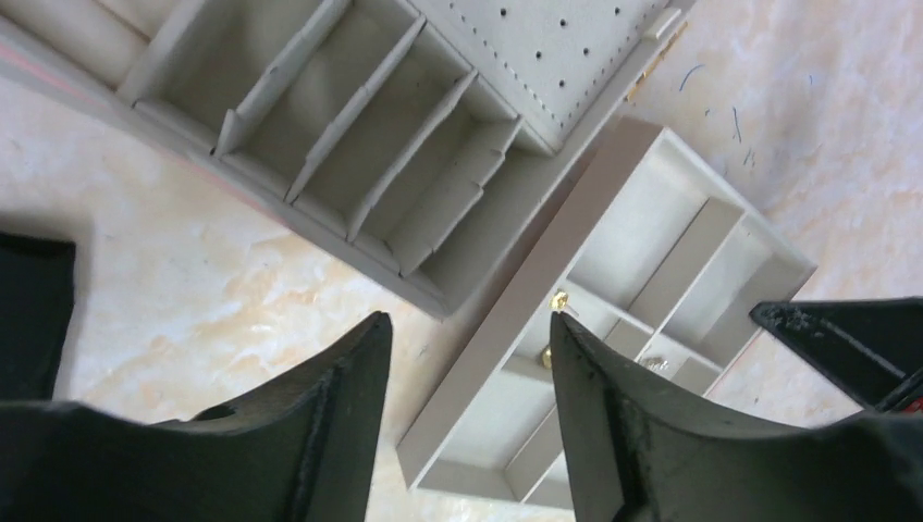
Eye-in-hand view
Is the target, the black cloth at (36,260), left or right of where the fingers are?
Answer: left
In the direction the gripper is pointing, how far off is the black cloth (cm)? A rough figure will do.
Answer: approximately 2 cm
